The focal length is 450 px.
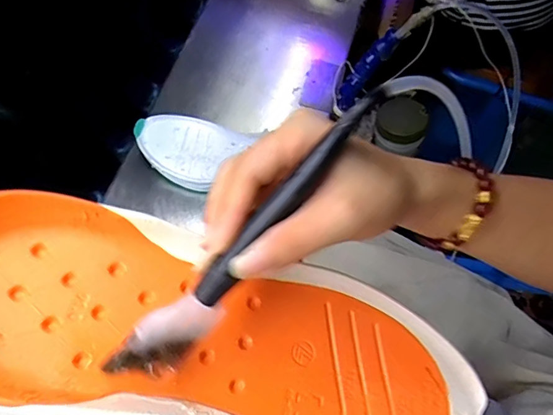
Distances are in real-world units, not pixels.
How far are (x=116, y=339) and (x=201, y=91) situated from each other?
42.6cm

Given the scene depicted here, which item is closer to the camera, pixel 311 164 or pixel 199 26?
pixel 311 164

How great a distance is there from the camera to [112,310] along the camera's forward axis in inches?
9.30

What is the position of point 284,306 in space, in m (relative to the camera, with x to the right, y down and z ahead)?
(0.005, 0.059, 0.270)

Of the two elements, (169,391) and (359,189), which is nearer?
(359,189)

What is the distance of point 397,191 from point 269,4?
0.530 meters

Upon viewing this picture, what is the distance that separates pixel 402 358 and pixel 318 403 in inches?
2.48

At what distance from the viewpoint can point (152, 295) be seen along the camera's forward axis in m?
0.246

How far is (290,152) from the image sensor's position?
0.657 feet

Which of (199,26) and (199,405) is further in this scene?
(199,26)

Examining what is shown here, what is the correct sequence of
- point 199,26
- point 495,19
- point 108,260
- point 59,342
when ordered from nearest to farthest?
point 59,342
point 108,260
point 199,26
point 495,19

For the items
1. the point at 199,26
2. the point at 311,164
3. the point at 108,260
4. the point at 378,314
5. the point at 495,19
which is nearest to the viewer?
the point at 311,164

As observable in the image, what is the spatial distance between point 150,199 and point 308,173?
0.378 m

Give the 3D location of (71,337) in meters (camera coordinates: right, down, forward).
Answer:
(-0.098, 0.062, 0.225)

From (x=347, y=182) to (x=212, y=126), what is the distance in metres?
0.381

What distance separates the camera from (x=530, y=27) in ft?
2.904

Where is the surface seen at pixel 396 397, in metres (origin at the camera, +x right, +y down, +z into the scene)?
(0.072, 0.114, 0.272)

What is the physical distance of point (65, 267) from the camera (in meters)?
0.238

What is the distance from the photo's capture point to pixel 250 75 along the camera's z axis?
0.610 metres

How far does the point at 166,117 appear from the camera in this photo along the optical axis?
1.794 ft

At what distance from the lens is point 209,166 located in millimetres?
537

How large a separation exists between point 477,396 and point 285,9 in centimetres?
57.2

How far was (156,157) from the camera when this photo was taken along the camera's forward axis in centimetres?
53.1
